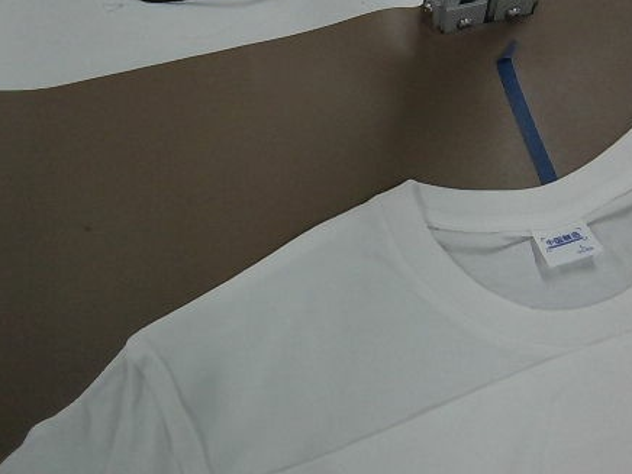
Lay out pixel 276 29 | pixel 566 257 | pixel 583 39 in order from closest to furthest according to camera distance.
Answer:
pixel 566 257, pixel 583 39, pixel 276 29

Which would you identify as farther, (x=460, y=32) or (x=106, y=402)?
(x=460, y=32)

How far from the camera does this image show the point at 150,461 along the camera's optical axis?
0.35 m

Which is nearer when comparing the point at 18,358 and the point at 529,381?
the point at 529,381

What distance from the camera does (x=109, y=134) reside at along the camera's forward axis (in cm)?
43.5

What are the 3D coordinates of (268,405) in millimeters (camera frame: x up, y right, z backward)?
(-88, -25, -356)

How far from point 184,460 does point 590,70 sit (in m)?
0.34

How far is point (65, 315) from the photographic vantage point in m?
0.39

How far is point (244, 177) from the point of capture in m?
0.41

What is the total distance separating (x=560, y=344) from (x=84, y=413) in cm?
25.4

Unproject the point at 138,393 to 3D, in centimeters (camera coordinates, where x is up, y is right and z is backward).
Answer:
(-8.4, -9.5, -36.2)

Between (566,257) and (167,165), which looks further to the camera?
(167,165)

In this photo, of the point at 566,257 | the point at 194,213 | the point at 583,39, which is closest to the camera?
the point at 566,257

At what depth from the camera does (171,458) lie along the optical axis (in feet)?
1.14

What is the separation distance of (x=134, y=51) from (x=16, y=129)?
188 mm

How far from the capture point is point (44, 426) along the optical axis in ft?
1.18

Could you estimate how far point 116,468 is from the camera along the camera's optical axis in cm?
34.8

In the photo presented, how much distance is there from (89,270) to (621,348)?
0.30m

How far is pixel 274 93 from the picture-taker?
1.439 ft

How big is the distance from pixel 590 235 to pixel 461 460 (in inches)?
5.62

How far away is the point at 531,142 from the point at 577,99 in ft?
0.14

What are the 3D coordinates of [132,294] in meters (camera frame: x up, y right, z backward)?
(-0.034, -0.106, -0.388)

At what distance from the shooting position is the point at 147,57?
23.39 inches
